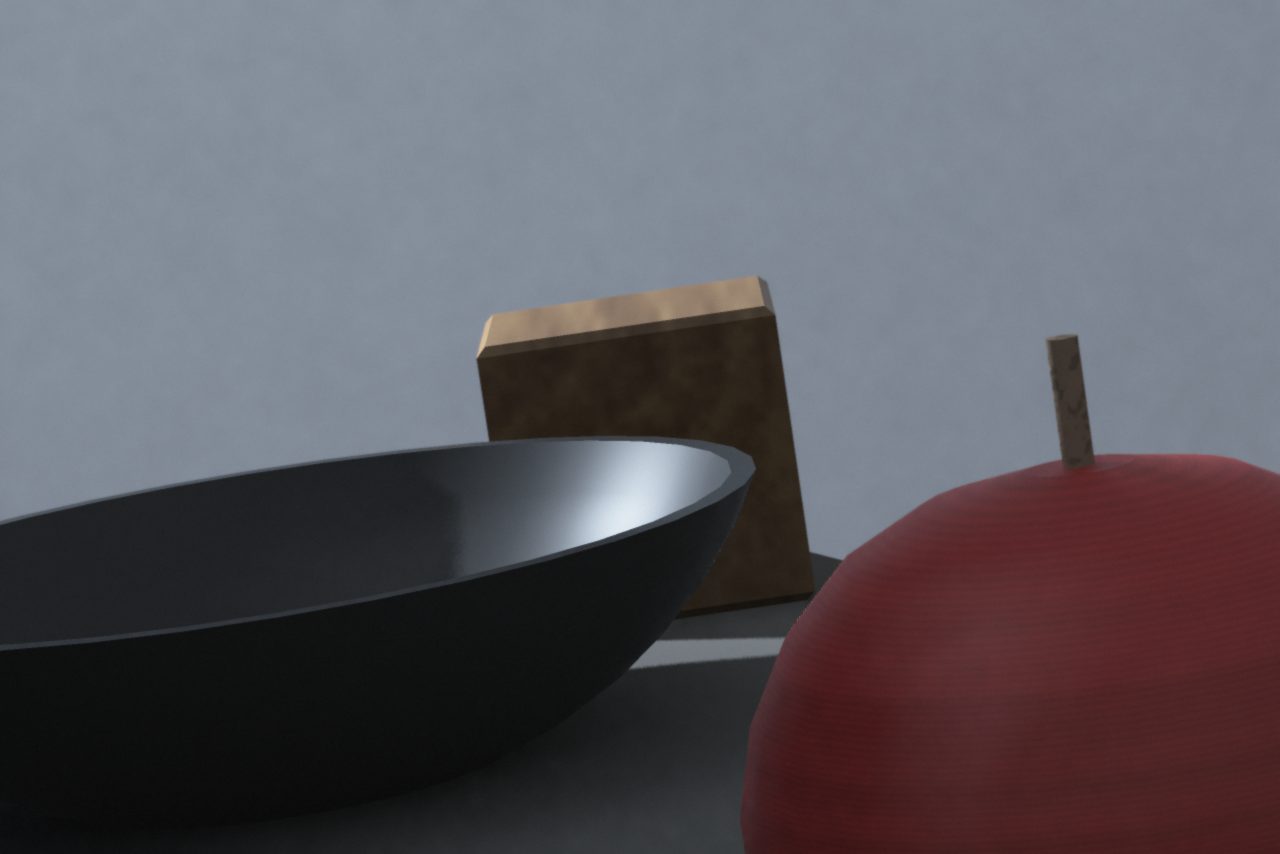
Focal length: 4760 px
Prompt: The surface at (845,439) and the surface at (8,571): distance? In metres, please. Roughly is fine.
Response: 3.0 m

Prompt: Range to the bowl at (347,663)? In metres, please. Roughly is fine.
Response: 0.5 m

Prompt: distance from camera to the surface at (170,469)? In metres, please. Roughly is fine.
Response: 3.6 m

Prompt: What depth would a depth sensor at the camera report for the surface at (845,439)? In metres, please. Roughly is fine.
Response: 3.6 m

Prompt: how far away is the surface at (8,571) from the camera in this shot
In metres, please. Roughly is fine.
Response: 0.6 m

